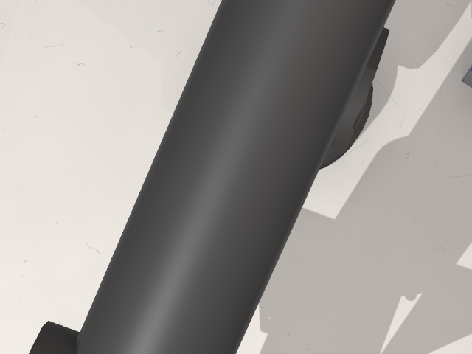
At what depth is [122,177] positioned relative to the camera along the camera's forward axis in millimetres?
1243

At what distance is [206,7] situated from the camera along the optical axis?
4.135 ft

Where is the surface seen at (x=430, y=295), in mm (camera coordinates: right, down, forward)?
(127, 77, 1240)

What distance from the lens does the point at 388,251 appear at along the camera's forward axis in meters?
1.242

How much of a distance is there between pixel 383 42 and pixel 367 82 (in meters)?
0.028

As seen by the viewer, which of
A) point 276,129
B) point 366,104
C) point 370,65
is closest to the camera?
point 276,129

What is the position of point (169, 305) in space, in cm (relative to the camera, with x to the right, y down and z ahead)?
(-2.6, 5.0, 74.5)

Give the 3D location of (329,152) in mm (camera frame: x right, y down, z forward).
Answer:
(60, -16, 1214)

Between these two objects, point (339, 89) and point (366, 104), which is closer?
point (339, 89)

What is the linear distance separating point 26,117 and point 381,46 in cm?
25.9

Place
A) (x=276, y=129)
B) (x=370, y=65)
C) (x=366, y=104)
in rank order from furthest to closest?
1. (x=366, y=104)
2. (x=370, y=65)
3. (x=276, y=129)

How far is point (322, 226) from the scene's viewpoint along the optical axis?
4.079 feet

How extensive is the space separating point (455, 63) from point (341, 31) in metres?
0.554

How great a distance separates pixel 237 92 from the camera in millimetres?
724

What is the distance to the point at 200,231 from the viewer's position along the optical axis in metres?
0.736

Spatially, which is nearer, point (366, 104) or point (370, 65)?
point (370, 65)

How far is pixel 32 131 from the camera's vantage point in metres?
1.245

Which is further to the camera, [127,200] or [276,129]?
[127,200]

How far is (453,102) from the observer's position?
4.125 ft

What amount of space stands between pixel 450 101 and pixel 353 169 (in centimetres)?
7.9

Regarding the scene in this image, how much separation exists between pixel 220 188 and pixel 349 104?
39.0 cm

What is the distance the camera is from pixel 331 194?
124.6 cm

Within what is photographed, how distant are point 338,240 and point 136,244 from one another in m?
0.502
